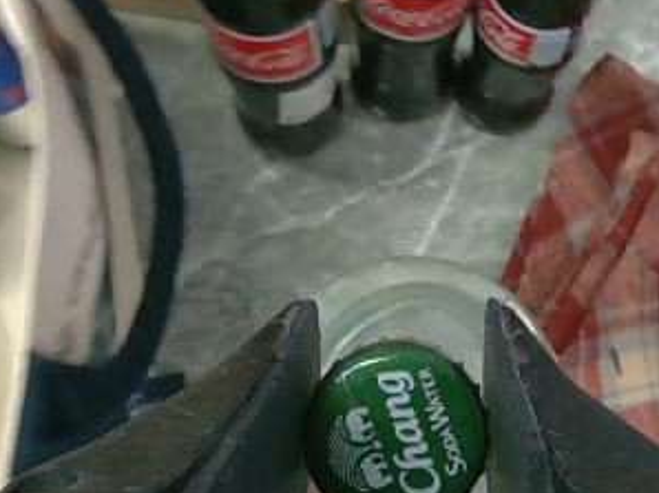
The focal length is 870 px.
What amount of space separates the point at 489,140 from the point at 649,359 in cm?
16.5

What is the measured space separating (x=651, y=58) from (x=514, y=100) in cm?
13.0

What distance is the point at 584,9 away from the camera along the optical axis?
1.267 ft

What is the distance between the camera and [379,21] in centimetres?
40.9

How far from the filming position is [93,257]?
0.309 metres

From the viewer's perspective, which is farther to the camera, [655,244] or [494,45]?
[655,244]

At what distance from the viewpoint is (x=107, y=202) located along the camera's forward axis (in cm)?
33.0

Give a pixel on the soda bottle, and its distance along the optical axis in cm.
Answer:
(396, 432), 12.6 cm

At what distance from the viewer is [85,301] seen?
29.7cm

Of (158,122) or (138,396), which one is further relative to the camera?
(158,122)

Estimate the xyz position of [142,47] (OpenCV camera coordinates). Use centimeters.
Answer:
(-11.6, -12.5, 55.7)

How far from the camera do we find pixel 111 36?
0.376 metres

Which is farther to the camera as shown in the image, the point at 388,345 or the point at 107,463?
the point at 388,345

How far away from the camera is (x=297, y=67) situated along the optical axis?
1.336 ft

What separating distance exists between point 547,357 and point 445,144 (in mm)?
433

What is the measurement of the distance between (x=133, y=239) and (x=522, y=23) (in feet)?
0.650

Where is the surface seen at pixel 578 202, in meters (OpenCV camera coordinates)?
(0.148, -0.026, 0.504)

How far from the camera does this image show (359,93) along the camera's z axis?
1.731ft
